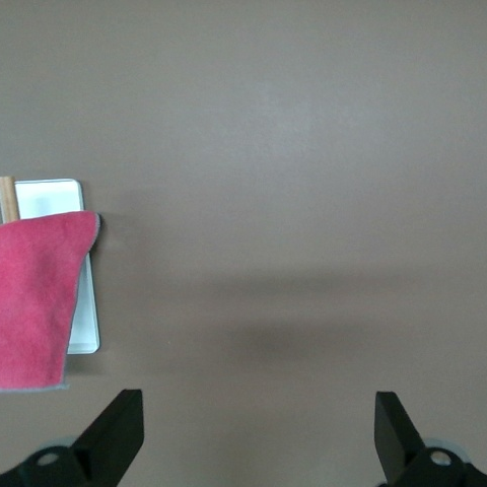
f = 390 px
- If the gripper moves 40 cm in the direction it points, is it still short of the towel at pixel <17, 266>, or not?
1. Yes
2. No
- 2.
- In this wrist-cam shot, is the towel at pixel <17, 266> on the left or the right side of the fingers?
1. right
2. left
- 2.
